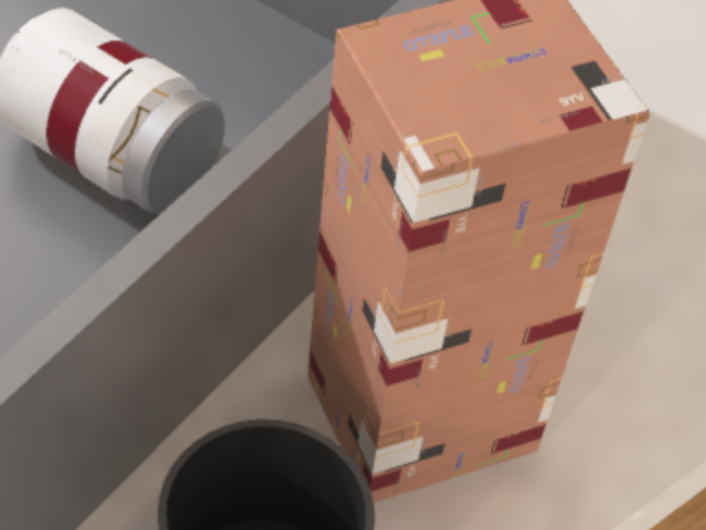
Estimate the camera's range to the jar at 107,109. 64.0 centimeters
Given pixel 679,450 and pixel 237,121, return the one farther from the camera. Pixel 237,121
Compare the depth of pixel 607,270 and pixel 508,191. Which is farther? Pixel 607,270
How far apart, point to point, are pixel 237,121 and the jar at 107,109? 9.5 centimeters
